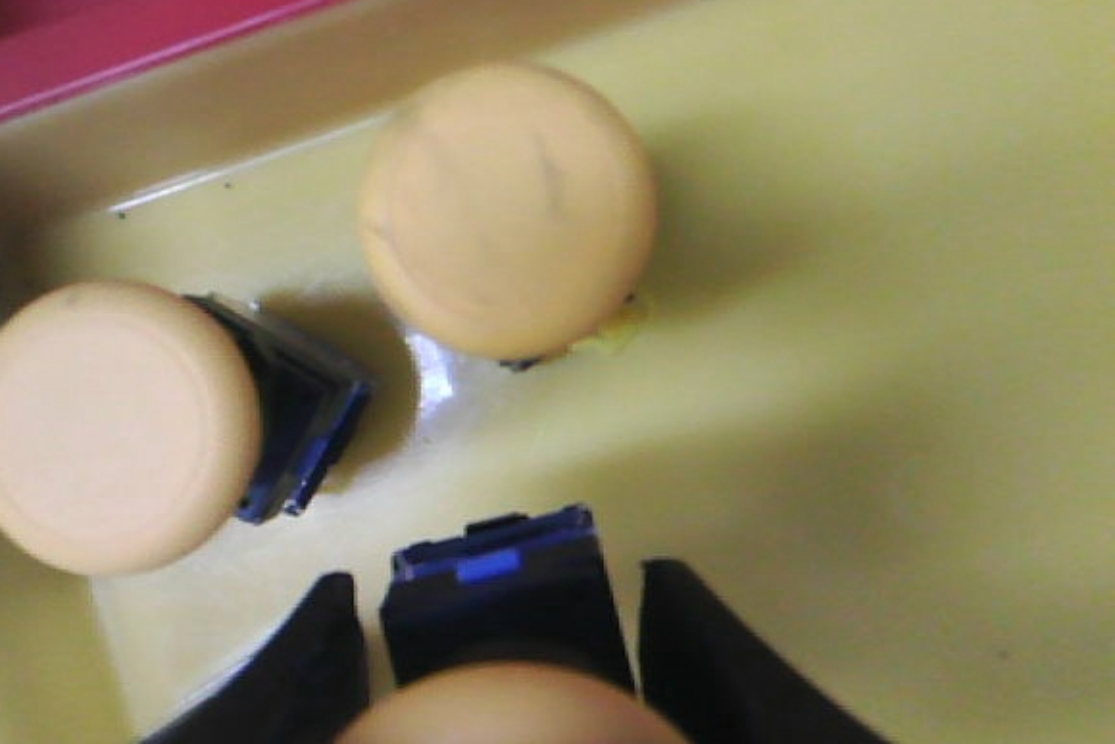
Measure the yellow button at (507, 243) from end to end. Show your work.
Physical span ~ 3.8 cm
Opposite edges: (507, 64), (507, 358)
Apparent span = 358 - 64 = 294 px
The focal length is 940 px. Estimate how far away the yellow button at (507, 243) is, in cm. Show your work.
Distance = focal length * physical span / apparent span = 940 * 3.8 / 294 = 12.1 cm
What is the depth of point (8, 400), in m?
0.123
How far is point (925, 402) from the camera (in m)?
0.188
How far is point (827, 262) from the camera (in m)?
0.189
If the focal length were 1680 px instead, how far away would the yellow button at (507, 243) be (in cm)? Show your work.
Distance = focal length * physical span / apparent span = 1680 * 3.8 / 294 = 21.7 cm
